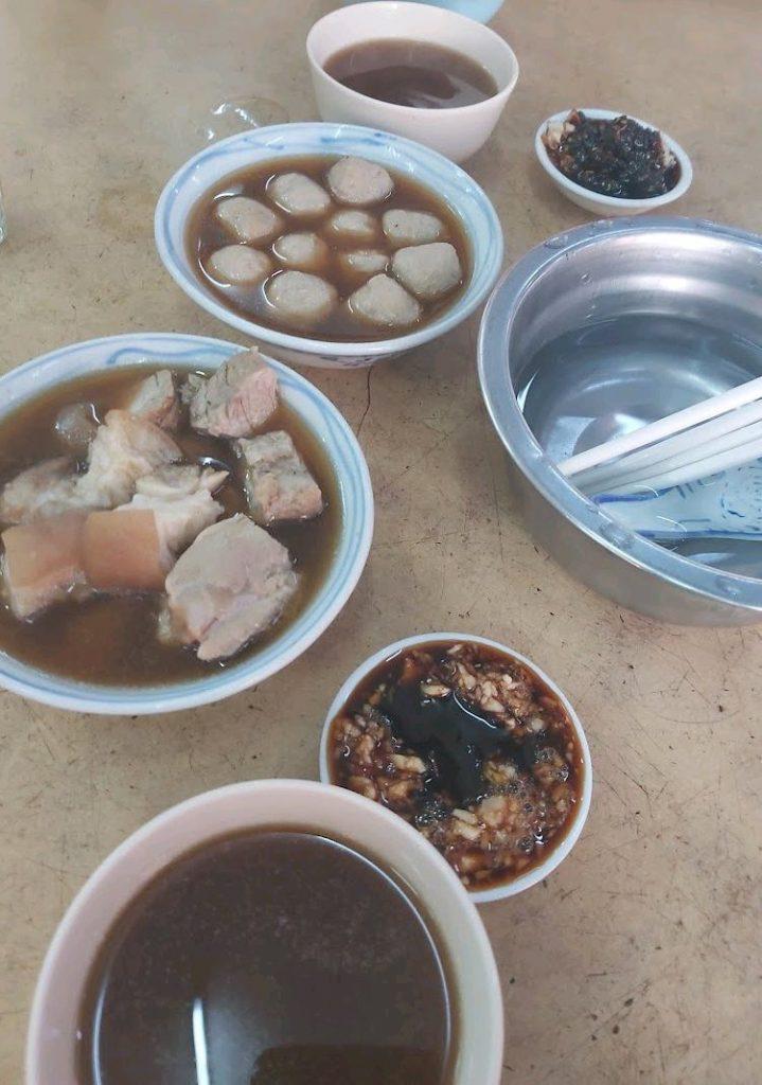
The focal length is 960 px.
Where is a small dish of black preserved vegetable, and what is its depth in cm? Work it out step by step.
Position in the image: (613, 155)
Edge pixels: (543, 134), (679, 177)
Span in the image = √((679 − 543)² + (177 − 134)²) = 143 px
Actual span ≈ 8.2 cm
Distance = focal length × actual span / span in the image = 960 × 8.2 / 143 = 55.0 cm
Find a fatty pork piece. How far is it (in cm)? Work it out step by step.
Position in the image: (227, 588)
Edge pixels: (182, 642), (270, 535)
Span in the image = √((270 − 182)² + (642 − 535)²) = 139 px
Actual span ≈ 5.2 cm
Distance = focal length × actual span / span in the image = 960 × 5.2 / 139 = 35.9 cm
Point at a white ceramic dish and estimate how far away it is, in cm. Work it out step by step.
Position in the image: (330, 144)
Edge pixels: (158, 207), (499, 249)
Span in the image = √((499 − 158)² + (249 − 207)²) = 344 px
Actual span ≈ 16.9 cm
Distance = focal length × actual span / span in the image = 960 × 16.9 / 344 = 47.2 cm
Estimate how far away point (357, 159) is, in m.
0.496
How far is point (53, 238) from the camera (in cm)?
50.2
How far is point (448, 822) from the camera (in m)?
0.334
